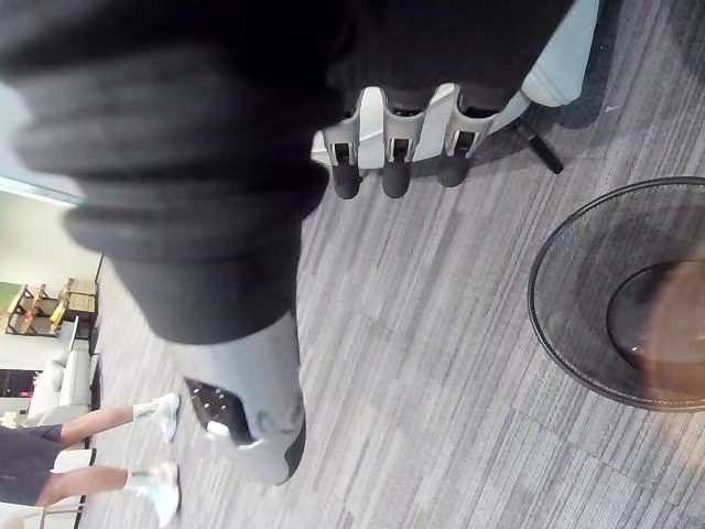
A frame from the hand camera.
closest to cam between the small bin located at column 624, row 299 and the point at column 539, row 325?
the point at column 539, row 325
How much farther off is the point at column 524, row 373 than the point at column 215, row 433?
50.9 cm
From where the camera is, is the point at column 491, row 166 the more distant one compared to the point at column 396, row 141? Answer yes or no.
yes
Would you say the point at column 498, row 343 lies more than 80 cm from where the camera is? Answer yes or no.
no
If I'm looking through this camera, how far away is the point at column 423, row 311?
75.7 cm
What's the length of the vector from the small bin located at column 624, row 299 to the point at column 539, row 325?
22.9 cm
